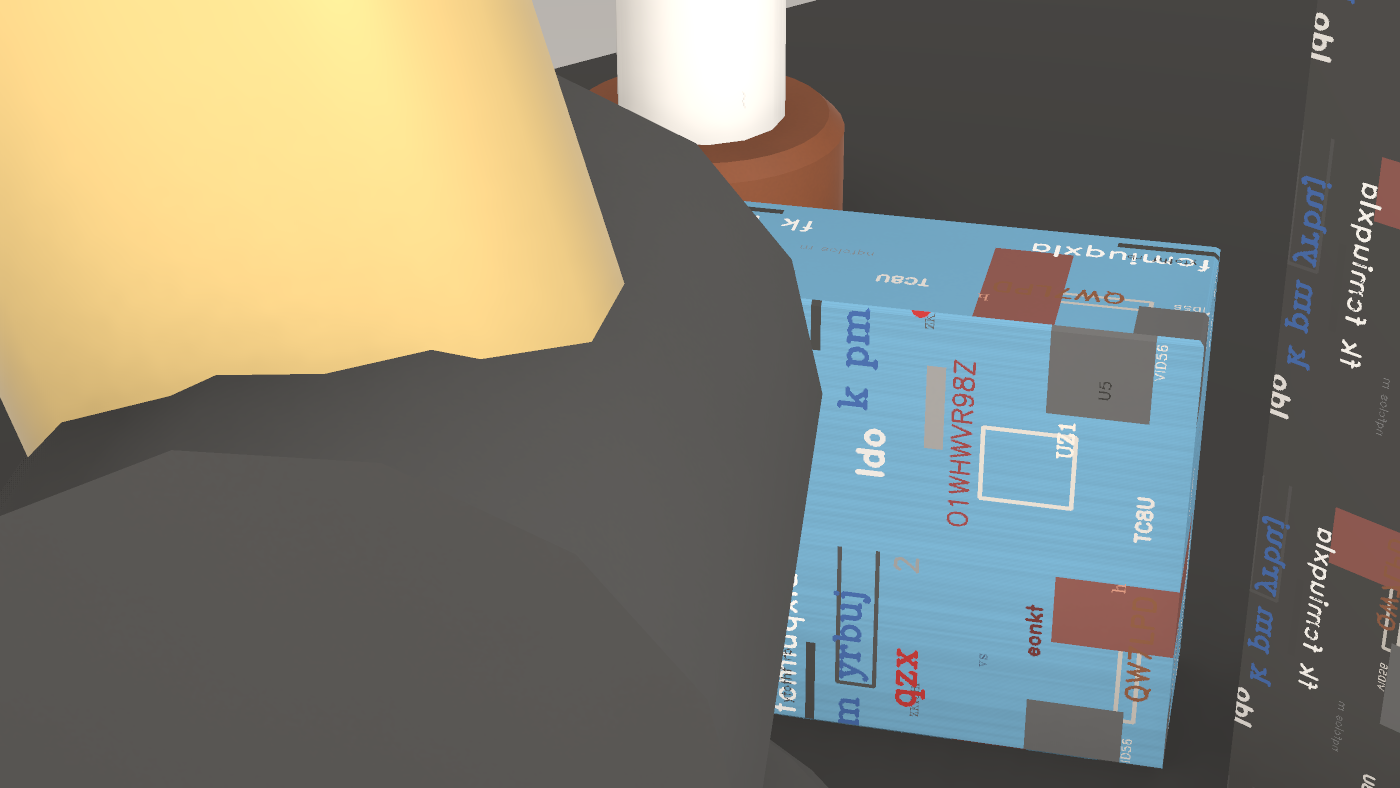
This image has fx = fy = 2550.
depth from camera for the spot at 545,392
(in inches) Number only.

12.3

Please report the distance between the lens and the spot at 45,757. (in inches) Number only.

12.3

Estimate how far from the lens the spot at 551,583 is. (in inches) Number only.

11.4

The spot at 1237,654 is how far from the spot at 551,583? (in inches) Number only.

10.0

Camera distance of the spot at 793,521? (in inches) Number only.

14.4

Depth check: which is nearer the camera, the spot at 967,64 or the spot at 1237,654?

spot at 1237,654

